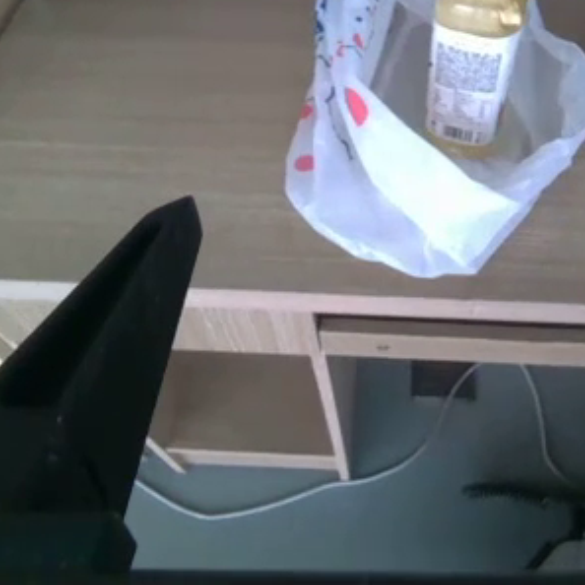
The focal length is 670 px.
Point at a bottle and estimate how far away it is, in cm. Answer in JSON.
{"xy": [481, 2], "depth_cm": 42.2}
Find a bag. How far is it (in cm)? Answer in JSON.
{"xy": [420, 211], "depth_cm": 43.2}
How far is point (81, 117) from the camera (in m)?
0.553
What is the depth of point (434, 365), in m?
1.160
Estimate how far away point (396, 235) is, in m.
0.441
